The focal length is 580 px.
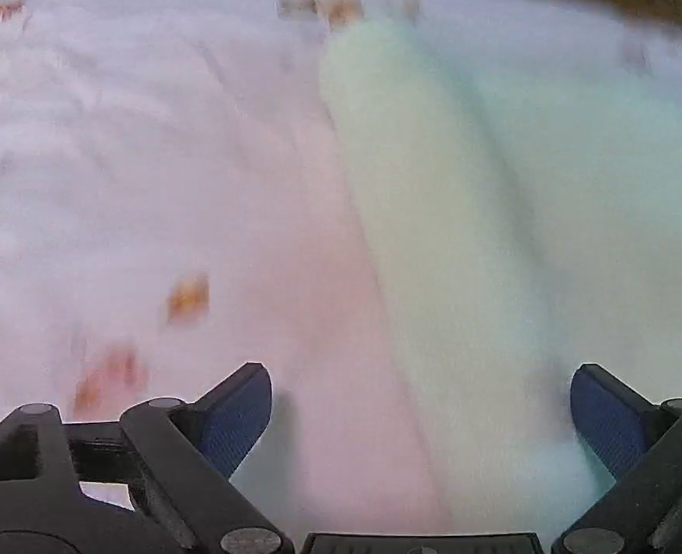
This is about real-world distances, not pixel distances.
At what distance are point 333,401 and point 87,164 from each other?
0.14 meters

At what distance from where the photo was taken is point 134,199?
0.667 ft

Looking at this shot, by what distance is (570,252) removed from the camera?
20.2 centimetres

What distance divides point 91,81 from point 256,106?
0.09 meters

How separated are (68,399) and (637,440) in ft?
0.46

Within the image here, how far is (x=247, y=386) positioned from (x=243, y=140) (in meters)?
0.13

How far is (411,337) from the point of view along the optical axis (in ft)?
0.56

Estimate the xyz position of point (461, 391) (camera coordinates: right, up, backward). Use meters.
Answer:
(0.032, -0.032, -0.156)

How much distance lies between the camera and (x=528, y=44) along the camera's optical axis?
0.34m

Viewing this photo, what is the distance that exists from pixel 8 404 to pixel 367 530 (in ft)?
0.34

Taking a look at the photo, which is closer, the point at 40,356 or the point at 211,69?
the point at 40,356

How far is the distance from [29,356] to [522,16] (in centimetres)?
37.2

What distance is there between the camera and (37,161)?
21.1cm

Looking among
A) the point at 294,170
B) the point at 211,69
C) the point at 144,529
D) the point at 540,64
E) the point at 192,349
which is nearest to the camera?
the point at 144,529

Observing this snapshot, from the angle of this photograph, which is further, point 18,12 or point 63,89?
point 18,12

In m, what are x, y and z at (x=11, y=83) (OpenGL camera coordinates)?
(-0.170, 0.092, -0.250)

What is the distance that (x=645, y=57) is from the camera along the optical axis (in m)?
0.35

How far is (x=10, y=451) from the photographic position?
8.1 cm

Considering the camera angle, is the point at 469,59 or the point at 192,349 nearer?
the point at 192,349

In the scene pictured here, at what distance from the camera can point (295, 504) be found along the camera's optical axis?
0.14 metres

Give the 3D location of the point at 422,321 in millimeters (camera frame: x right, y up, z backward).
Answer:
(24, -13, -171)

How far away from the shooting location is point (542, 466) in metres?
0.14

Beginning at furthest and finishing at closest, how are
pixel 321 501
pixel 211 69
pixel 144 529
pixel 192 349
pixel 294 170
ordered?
pixel 211 69 → pixel 294 170 → pixel 192 349 → pixel 321 501 → pixel 144 529
